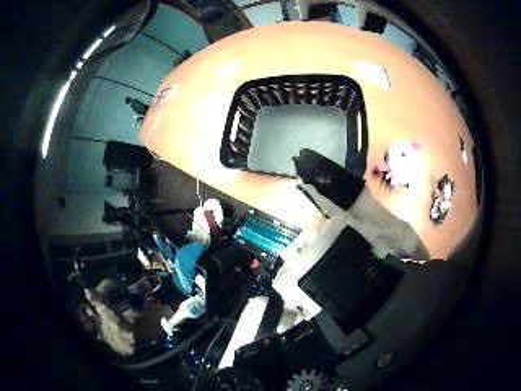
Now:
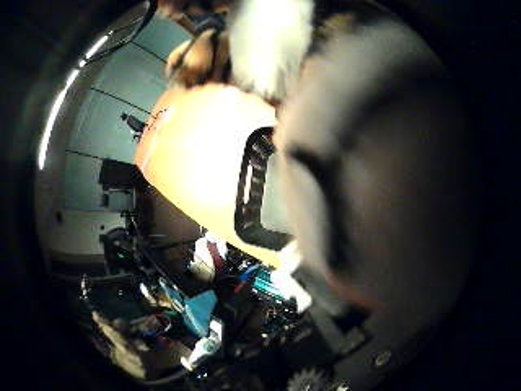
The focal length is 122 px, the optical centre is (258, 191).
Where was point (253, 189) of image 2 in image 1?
[240, 133]
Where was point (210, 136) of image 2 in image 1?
[210, 101]
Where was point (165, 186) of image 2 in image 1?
[166, 150]
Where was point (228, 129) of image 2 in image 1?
[226, 94]
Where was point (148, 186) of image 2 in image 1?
[152, 164]
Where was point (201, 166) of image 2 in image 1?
[200, 127]
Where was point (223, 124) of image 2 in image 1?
[222, 91]
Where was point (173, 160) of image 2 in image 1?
[175, 127]
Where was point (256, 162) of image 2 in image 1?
[244, 110]
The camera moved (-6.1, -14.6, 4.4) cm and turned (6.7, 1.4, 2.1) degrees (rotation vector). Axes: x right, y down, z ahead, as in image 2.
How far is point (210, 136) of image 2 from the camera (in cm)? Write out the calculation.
In image 1: (210, 101)
Lens distortion: too large to triangulate
Estimated depth: about 56.7 cm
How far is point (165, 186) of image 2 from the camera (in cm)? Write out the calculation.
In image 1: (166, 150)
Lens distortion: too large to triangulate
Estimated depth: about 70.8 cm
